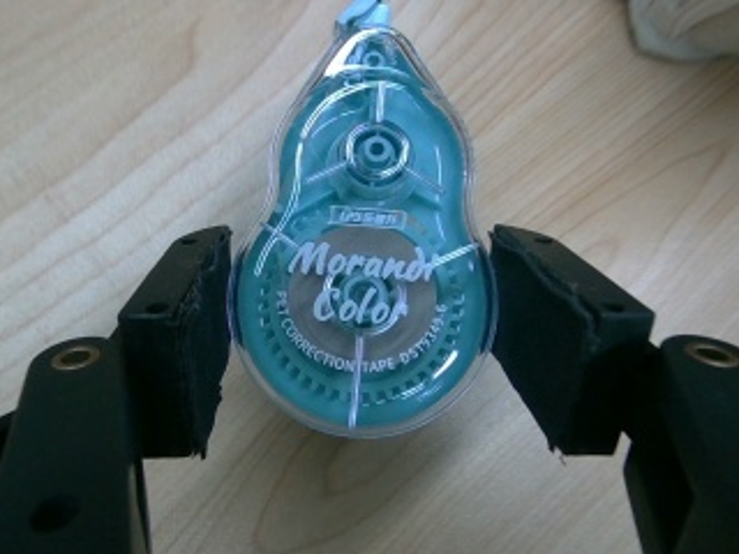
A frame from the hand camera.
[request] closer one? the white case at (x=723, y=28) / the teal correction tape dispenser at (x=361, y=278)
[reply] teal correction tape dispenser
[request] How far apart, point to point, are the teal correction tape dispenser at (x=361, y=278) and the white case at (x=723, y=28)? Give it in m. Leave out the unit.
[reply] 0.123
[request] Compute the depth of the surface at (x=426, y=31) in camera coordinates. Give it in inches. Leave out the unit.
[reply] 6.2
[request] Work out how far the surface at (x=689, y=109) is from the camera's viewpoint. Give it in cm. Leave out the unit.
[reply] 16.3
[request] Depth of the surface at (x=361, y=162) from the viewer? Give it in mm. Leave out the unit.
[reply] 92
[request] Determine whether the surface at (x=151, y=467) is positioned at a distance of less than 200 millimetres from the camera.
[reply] yes
